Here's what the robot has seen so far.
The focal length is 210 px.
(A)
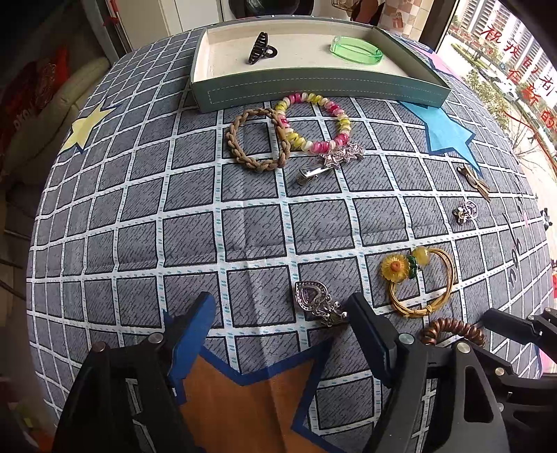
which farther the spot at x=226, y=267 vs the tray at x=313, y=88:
The tray at x=313, y=88.
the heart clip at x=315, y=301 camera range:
117 millimetres.
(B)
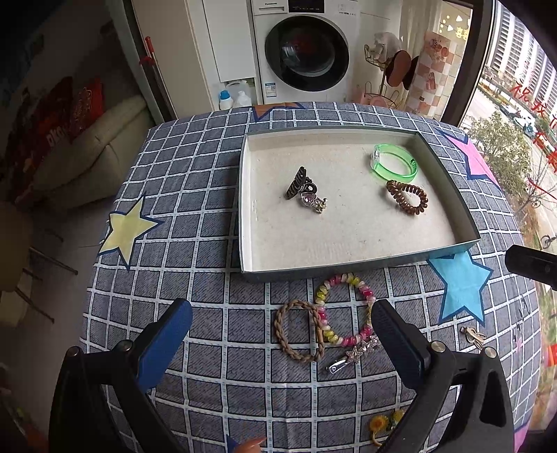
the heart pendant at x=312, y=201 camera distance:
248 millimetres.
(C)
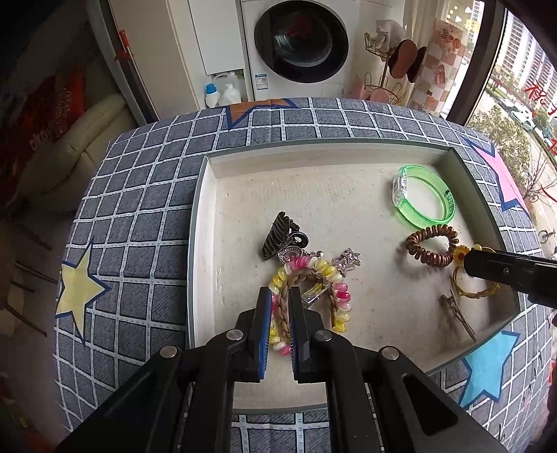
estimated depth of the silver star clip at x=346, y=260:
165 millimetres.
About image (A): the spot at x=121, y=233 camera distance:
130 millimetres.
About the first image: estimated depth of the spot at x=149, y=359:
58 millimetres.
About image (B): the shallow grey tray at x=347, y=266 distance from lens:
189 millimetres.
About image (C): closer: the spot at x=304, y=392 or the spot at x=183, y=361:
The spot at x=183, y=361.
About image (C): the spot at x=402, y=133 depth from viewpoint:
242 millimetres.
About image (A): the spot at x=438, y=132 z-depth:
166 millimetres.
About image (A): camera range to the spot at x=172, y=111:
169 millimetres.
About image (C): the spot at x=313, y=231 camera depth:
179 millimetres.
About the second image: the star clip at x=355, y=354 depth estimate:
170 millimetres.
